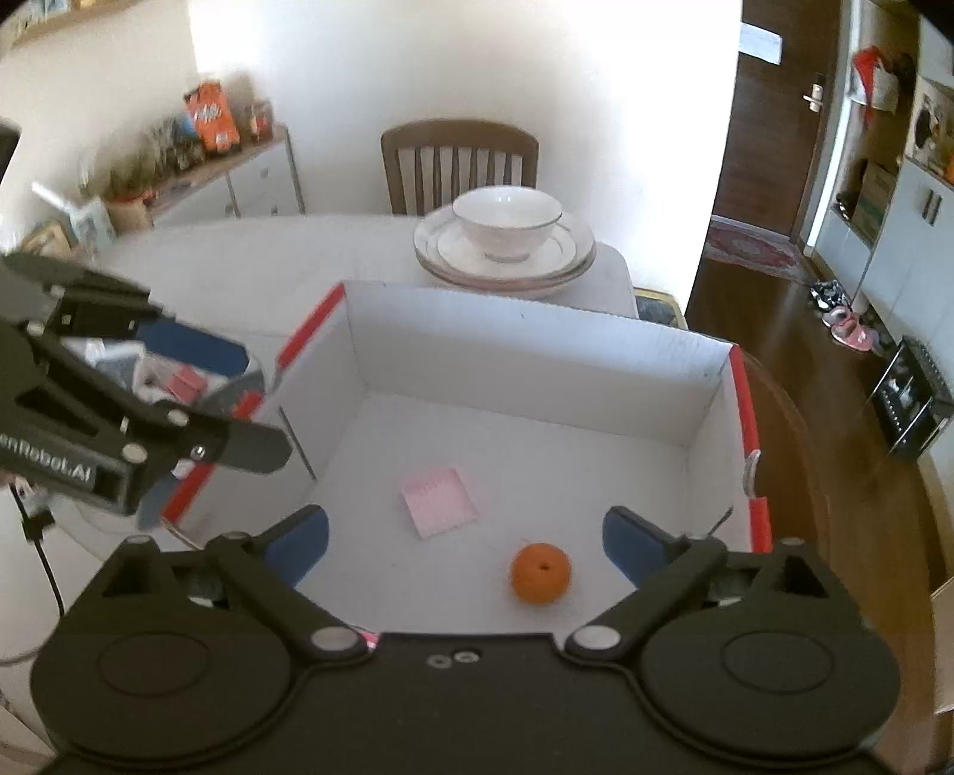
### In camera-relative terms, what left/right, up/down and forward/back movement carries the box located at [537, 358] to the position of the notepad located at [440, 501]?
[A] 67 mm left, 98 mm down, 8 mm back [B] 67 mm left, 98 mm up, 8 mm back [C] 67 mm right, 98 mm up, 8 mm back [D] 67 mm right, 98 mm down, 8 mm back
A

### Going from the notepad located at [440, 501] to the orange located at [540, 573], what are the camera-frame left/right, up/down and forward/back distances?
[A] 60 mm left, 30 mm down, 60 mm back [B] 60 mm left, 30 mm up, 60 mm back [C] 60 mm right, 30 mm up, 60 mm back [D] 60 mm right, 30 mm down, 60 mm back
D

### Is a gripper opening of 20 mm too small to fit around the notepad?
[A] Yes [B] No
A

